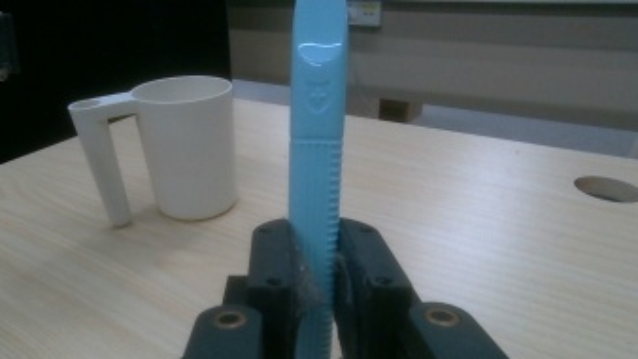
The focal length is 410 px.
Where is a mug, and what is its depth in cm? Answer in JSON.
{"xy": [178, 152], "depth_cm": 29.6}
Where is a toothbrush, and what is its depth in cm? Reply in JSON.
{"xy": [316, 142], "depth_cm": 7.8}
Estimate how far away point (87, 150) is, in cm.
28.9
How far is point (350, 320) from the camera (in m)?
0.079
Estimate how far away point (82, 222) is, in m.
0.338
